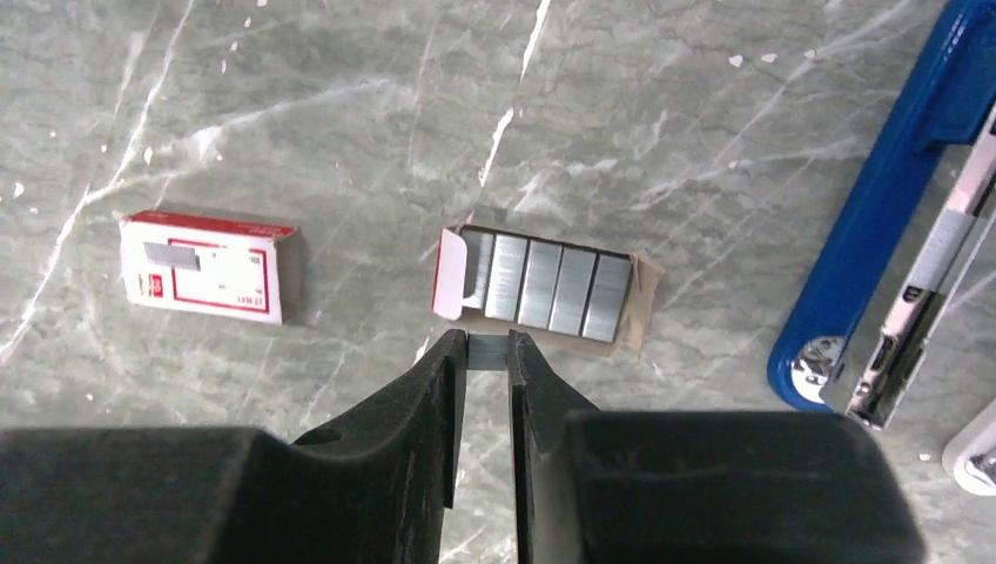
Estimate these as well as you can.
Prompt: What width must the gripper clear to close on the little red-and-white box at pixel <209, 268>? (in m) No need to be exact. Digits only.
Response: 0.04

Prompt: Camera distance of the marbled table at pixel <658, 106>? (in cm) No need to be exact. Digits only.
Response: 18

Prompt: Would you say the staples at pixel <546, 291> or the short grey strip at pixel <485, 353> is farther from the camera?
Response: staples

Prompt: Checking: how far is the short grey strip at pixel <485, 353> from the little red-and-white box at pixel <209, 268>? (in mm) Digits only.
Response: 127

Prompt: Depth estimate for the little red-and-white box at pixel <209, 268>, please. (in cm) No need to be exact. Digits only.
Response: 21

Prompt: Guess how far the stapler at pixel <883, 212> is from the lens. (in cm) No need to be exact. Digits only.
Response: 18

